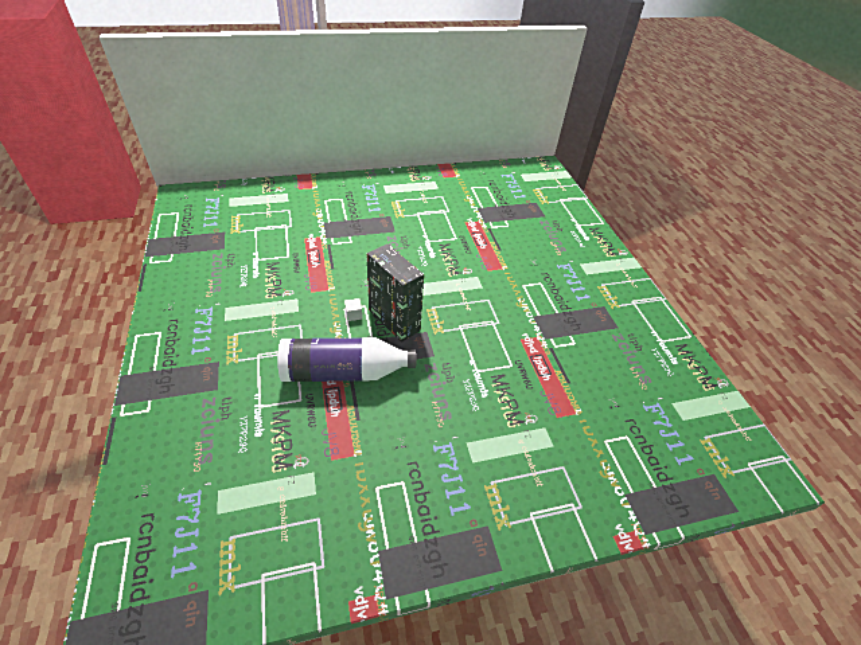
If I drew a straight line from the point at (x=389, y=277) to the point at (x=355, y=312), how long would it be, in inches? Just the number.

5

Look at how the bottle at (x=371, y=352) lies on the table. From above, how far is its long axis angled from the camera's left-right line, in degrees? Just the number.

3

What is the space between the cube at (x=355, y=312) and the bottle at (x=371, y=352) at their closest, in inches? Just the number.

3

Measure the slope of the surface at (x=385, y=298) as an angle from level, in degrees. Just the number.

90

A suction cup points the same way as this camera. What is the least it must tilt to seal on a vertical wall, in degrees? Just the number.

47

